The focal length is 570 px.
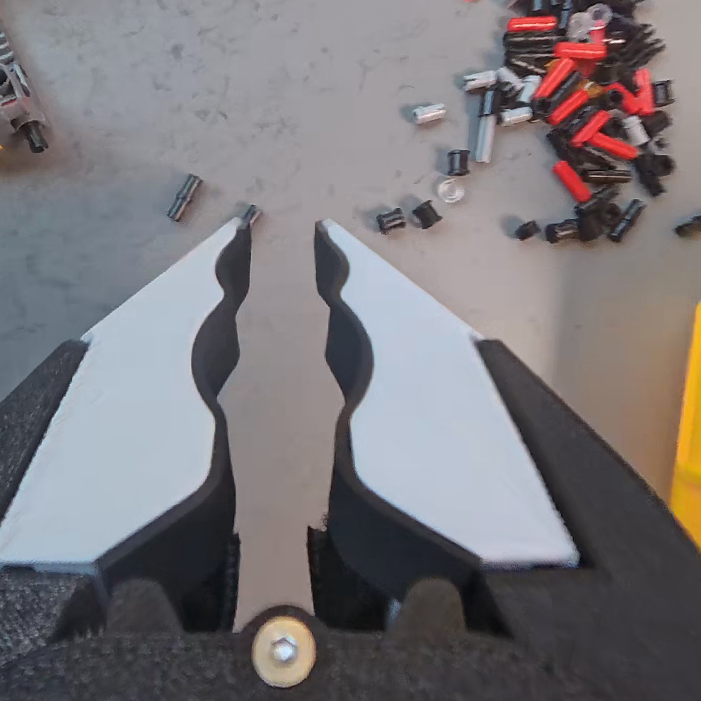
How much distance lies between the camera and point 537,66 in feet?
0.63

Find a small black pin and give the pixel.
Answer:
[250,215]

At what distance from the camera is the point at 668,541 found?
0.239 feet

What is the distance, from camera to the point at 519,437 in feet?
0.27

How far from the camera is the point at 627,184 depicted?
0.21m

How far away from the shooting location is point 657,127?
20.3cm

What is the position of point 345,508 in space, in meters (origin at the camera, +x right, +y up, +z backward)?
(-0.002, -0.020, -0.078)

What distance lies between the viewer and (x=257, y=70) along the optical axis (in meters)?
0.18

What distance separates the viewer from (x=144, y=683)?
2.03 inches

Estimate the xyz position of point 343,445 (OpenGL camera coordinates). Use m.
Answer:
(-0.002, -0.012, -0.079)

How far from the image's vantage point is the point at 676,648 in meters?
0.06
